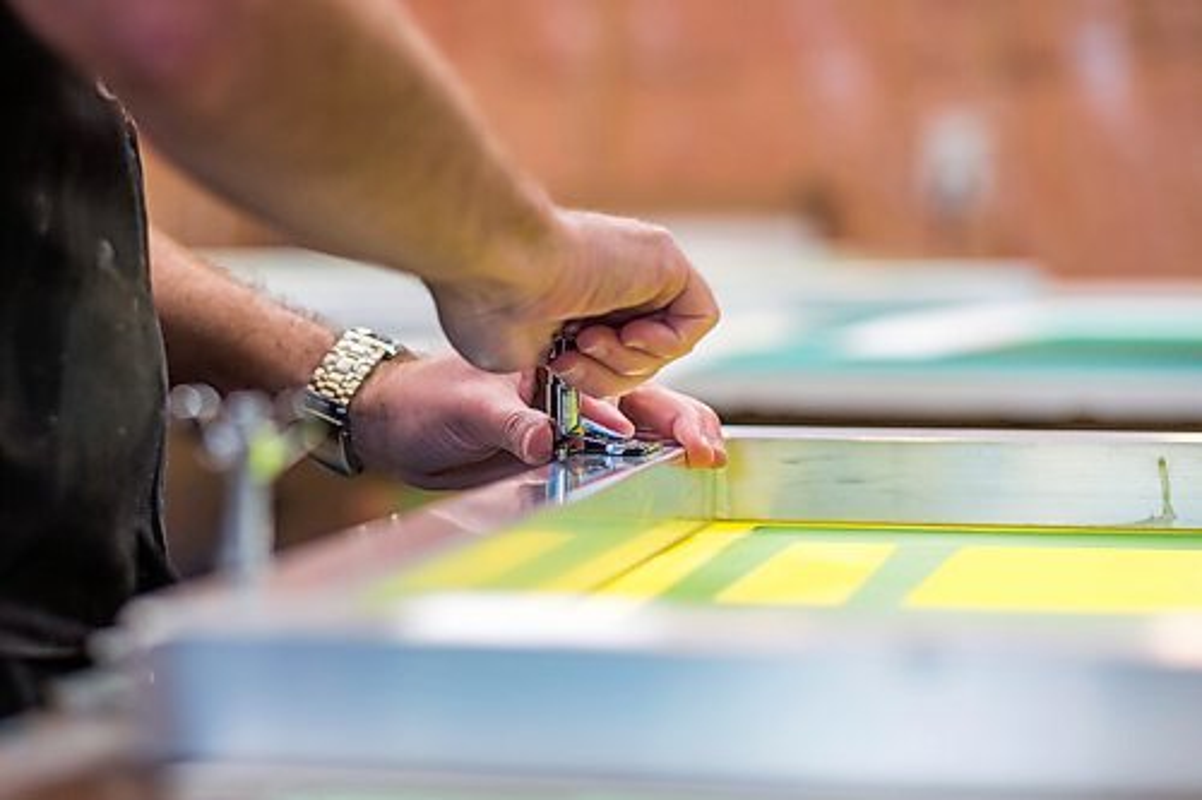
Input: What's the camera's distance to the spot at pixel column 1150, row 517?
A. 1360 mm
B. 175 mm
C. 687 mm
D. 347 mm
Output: A
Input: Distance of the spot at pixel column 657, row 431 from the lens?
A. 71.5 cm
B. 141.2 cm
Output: B
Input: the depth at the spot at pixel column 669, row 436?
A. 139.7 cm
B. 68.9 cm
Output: A
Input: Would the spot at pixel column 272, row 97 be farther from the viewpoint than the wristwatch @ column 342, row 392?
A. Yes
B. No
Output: B
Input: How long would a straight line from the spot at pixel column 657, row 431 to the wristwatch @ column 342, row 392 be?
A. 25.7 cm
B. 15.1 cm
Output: B
